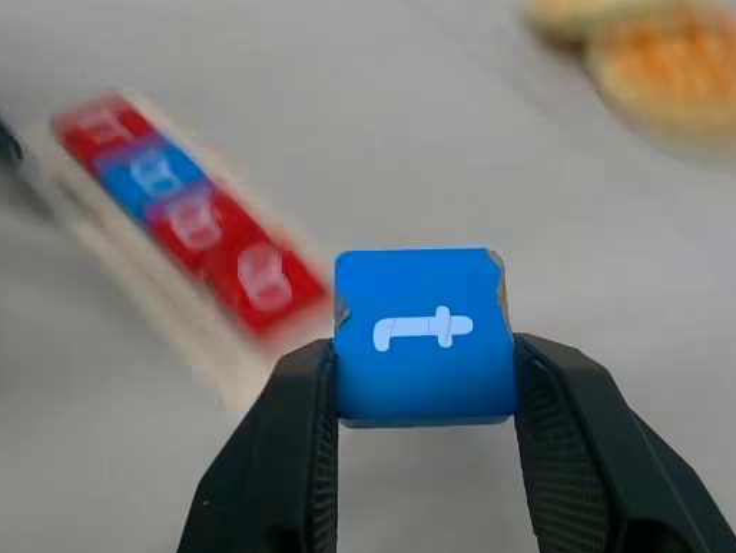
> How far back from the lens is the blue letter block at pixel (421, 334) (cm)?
9.4 cm from the camera.
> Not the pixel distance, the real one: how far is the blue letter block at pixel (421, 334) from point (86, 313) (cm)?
They're about 12.5 cm apart.
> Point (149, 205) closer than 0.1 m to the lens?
no
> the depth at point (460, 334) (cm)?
Estimated at 9.4 cm.
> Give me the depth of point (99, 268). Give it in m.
0.185 m, roughly.
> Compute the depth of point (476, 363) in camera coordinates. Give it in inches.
Approximately 3.6 in.
